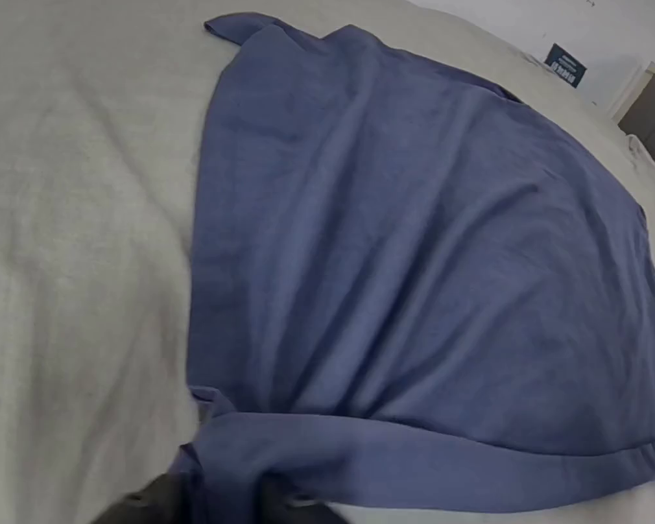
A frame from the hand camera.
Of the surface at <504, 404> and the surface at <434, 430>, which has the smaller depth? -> the surface at <434, 430>
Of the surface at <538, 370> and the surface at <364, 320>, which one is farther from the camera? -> the surface at <538, 370>
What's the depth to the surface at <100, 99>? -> roughly 8.0 in
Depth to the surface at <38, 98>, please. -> roughly 7.4 in
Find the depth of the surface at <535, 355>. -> roughly 8.6 in
